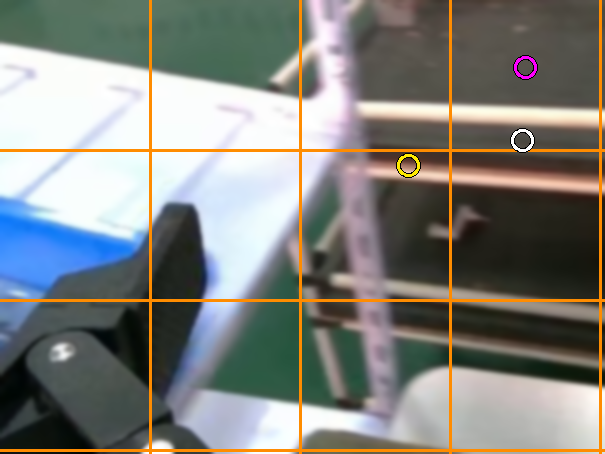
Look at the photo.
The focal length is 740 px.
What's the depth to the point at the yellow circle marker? ~1220 millimetres
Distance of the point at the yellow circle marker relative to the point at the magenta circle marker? ~296 millimetres
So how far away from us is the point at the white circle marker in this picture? ~1135 millimetres
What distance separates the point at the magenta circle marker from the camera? ~1280 millimetres
